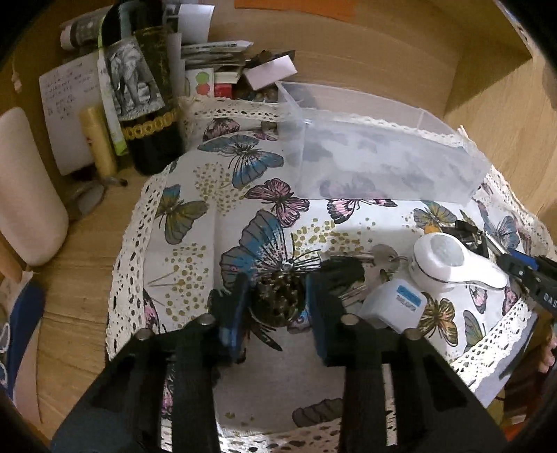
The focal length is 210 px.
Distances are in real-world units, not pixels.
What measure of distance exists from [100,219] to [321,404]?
248mm

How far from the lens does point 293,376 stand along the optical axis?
9.3 cm

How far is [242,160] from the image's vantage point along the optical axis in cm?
21.5

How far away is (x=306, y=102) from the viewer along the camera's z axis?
0.877ft

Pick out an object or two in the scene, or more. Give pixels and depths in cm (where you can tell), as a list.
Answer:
- butterfly cloth (195, 209): 16.8 cm
- pale mug (24, 195)
- yellow tube (99, 143)
- dark pine cone (279, 301): 10.6 cm
- small white box (393, 307): 8.7 cm
- clear plastic bin (379, 160)

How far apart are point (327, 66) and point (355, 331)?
41.7 centimetres

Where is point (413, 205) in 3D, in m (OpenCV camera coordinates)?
(0.144, -0.021, 0.196)

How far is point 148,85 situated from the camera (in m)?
0.143

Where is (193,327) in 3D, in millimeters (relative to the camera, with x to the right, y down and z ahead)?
(-32, 38, 69)

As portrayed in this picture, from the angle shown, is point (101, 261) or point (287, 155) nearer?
point (101, 261)

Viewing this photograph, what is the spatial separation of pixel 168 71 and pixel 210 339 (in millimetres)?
238

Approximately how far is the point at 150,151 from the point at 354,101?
281mm

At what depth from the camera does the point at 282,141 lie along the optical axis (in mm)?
249

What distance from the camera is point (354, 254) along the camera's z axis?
0.152m

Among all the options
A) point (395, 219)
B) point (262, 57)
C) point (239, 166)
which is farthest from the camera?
point (262, 57)

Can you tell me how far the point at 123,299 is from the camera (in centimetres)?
11.0

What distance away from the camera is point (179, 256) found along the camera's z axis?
0.134 meters

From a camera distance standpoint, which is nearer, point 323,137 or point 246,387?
point 246,387
